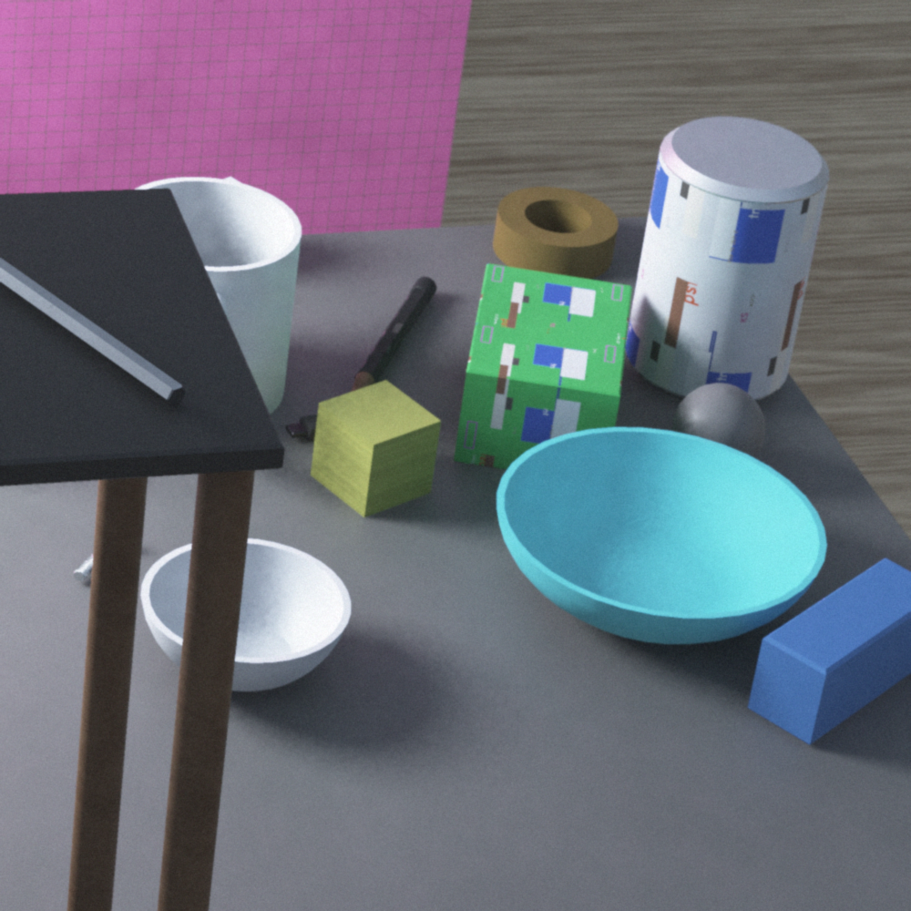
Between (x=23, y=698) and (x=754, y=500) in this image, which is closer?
(x=23, y=698)

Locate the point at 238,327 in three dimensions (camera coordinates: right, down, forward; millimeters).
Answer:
(-90, -53, 1318)

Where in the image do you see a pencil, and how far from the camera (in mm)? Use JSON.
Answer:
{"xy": [394, 333], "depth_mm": 1410}

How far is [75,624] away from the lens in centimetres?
121.9

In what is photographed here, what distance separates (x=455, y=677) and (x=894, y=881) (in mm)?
187

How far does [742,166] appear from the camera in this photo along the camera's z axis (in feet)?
4.48

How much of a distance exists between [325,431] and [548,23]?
2.23 metres

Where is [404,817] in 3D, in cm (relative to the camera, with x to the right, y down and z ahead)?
(-1.8, 13.1, 114.7)

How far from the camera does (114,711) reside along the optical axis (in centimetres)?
99.9

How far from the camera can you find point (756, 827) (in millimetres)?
1167

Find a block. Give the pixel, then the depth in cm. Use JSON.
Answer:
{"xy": [836, 654], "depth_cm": 120.2}

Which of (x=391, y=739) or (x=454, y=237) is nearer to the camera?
(x=391, y=739)

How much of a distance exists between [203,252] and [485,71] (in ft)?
6.61

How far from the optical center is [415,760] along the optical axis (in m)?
1.18

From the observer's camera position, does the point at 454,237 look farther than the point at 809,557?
Yes

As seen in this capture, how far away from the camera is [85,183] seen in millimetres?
1831

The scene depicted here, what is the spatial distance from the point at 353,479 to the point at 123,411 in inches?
19.10

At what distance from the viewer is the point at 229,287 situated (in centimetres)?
130.5

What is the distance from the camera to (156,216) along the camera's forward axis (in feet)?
2.98
